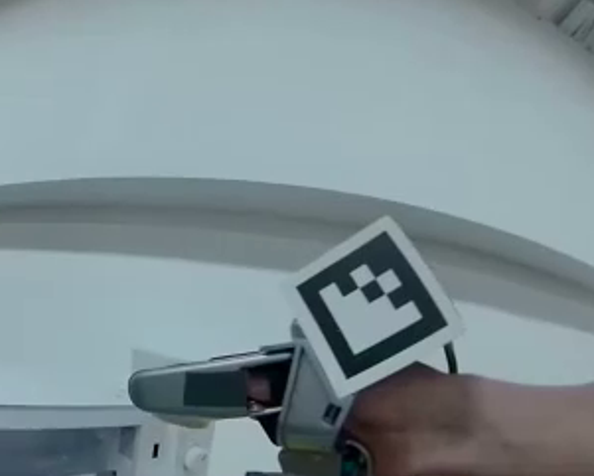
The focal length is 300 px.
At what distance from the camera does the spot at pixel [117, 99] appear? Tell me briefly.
The range from the camera to the spot at pixel [117, 99] is 31.1 inches.
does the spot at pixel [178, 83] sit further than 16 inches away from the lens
yes
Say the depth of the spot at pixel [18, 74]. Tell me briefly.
The camera is separated from the spot at pixel [18, 74] by 33.1 inches.
